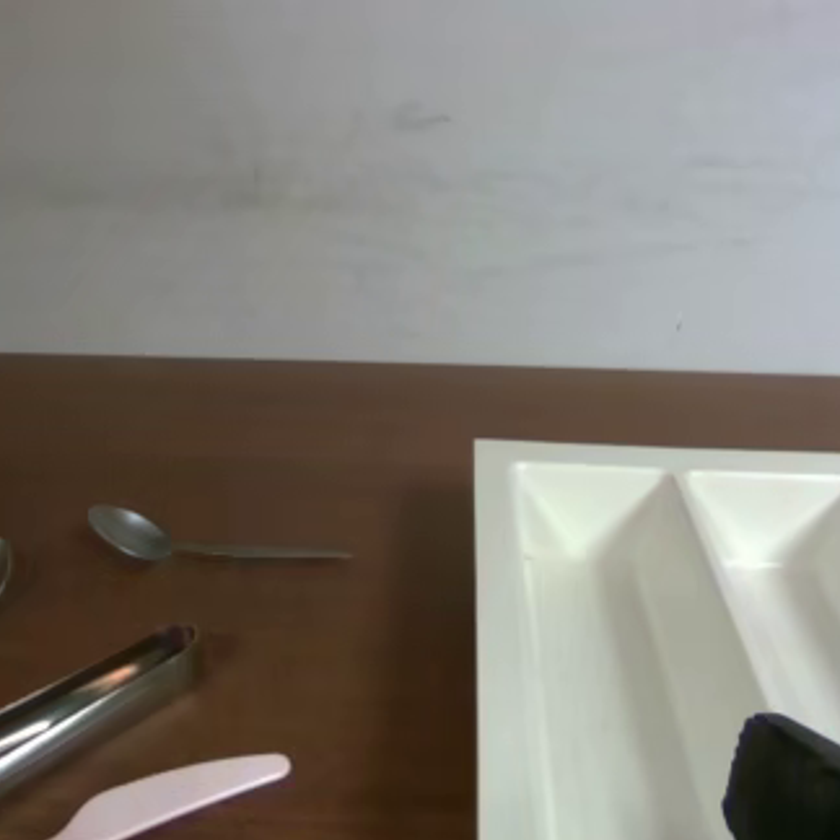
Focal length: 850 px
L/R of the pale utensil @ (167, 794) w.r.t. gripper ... left
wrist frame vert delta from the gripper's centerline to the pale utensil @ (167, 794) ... 0.16 m down
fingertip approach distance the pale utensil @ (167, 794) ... 0.14 m
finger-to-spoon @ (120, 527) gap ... 0.34 m
